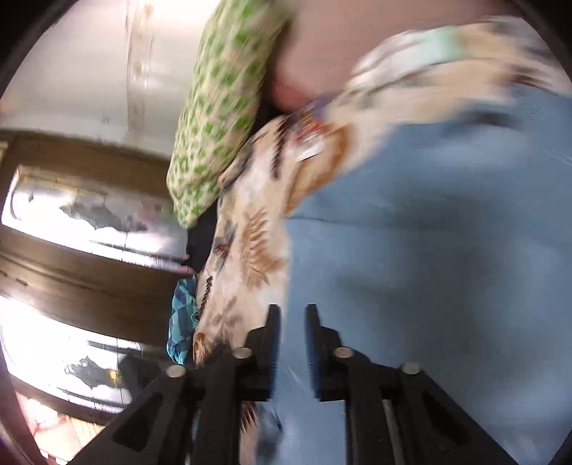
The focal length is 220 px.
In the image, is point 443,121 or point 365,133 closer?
point 443,121

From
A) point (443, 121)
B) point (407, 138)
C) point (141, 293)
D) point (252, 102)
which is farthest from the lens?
point (141, 293)

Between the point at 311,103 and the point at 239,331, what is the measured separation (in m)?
0.418

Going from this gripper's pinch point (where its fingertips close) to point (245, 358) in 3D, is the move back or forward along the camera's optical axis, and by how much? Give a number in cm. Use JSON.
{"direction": "back", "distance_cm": 5.2}

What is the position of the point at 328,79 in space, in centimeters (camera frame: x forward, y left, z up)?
(26.4, -6.0, 27.0)

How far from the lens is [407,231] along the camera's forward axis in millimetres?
148

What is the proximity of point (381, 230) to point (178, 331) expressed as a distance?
0.651 meters

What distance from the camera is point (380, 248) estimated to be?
16.5 cm

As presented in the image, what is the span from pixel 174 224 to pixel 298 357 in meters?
1.101

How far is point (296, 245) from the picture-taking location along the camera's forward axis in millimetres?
257

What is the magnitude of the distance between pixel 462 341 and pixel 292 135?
0.379 metres

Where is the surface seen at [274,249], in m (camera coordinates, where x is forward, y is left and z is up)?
(0.331, 0.024, 0.002)

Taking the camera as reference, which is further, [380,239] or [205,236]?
[205,236]

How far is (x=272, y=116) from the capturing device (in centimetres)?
38.8

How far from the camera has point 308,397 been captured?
18.7 cm

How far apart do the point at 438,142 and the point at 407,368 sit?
6.44 inches

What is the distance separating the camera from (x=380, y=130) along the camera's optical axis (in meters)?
0.199

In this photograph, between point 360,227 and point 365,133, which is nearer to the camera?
point 360,227

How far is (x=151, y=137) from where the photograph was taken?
939 millimetres

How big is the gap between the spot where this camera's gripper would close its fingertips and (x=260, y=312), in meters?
0.207

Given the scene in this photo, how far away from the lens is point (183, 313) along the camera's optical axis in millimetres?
625

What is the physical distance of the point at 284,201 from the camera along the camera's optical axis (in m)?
0.338

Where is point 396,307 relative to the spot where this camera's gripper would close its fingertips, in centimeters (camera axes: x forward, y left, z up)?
(1.5, -7.7, -0.5)

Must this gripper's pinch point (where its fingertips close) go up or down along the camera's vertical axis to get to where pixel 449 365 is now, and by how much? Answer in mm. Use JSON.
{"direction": "down", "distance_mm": 36}

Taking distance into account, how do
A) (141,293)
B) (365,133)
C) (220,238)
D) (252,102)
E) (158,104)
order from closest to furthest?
(365,133)
(252,102)
(220,238)
(158,104)
(141,293)

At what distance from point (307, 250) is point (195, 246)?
50.6cm

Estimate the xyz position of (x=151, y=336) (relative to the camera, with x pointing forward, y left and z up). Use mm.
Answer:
(920, 724, -444)
